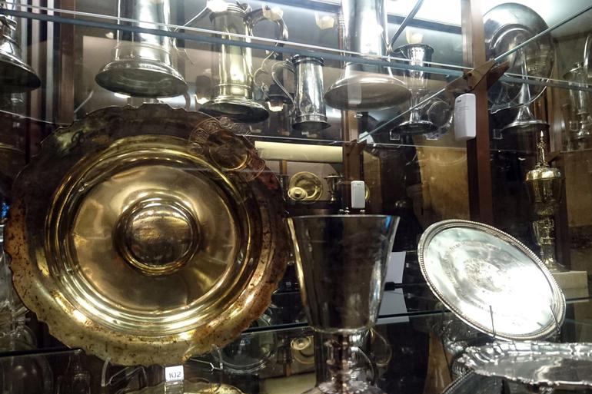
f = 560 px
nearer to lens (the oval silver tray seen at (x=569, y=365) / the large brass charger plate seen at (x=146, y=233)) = The oval silver tray.
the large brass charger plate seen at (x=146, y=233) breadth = 47.7cm.
